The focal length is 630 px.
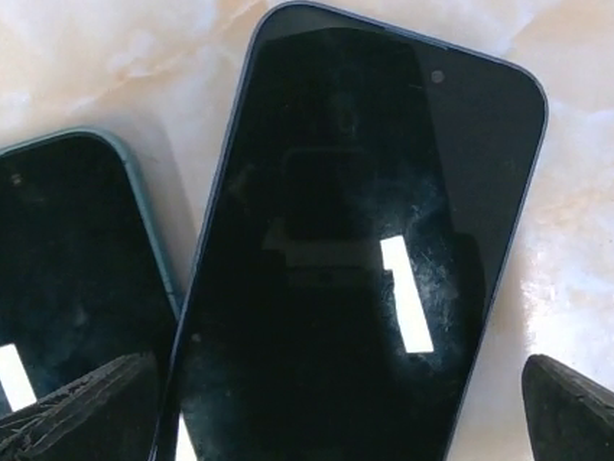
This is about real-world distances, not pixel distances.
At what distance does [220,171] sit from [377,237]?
0.134 feet

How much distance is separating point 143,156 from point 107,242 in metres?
0.024

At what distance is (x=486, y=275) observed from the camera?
0.493 ft

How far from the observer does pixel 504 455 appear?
0.159 m

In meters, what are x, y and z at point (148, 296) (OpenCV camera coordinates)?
(-0.039, 0.017, 0.158)

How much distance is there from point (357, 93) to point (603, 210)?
0.069 metres

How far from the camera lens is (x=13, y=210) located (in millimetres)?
159

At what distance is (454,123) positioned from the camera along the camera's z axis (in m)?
0.149

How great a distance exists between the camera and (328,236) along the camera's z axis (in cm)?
15.1

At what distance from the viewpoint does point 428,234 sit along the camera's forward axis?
0.492 ft

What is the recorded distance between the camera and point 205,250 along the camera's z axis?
153 mm

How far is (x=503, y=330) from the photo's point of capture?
158 millimetres

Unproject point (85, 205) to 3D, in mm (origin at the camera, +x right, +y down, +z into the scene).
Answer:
(-53, -6, 157)

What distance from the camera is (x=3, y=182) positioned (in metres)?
0.159

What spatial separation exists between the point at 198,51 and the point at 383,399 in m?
0.098

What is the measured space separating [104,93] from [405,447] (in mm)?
118

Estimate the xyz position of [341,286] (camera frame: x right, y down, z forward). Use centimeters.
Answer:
(0.9, 1.4, 15.1)

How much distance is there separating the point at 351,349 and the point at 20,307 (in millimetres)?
84
